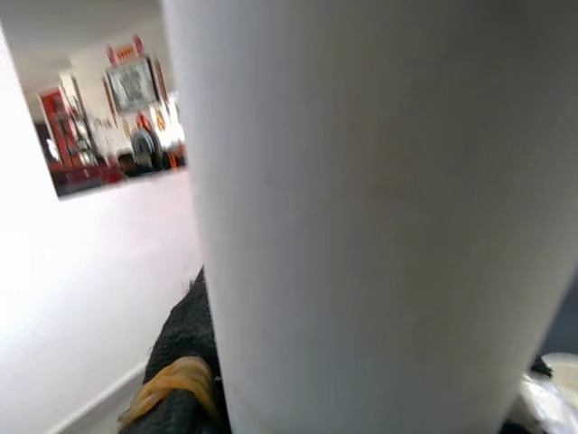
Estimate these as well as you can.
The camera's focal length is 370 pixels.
(1) I need to know: is point [500, 101] over 9 cm from the camera?
Solution: No.
(2) Find the distance between the leg at [362, 218] and the camera. A rough figure will do.
Solution: 5 cm.
(3) Which one is more distant from the lens: point [338, 164] or point [228, 407]?
Solution: Point [228, 407] is farther.
(4) Not the pixel distance, the real one: how far is the leg at [362, 218] from point [228, 407]? A rough figure will do.
Solution: Around 5 cm, point to point.
(5) Quick one: depth of point [291, 190]? A rough figure will do.
Solution: Point [291, 190] sits about 5 cm away.
